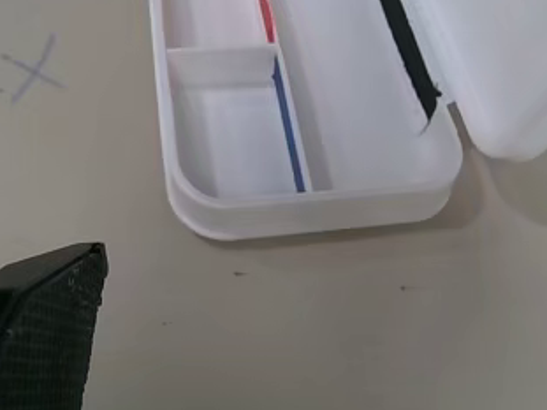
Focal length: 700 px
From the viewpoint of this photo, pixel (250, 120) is 9 inches away.
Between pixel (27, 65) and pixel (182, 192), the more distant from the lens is pixel (27, 65).
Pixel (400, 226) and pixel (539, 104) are 2 inches apart.
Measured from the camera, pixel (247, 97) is 9 inches away.
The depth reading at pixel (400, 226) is 9 inches.
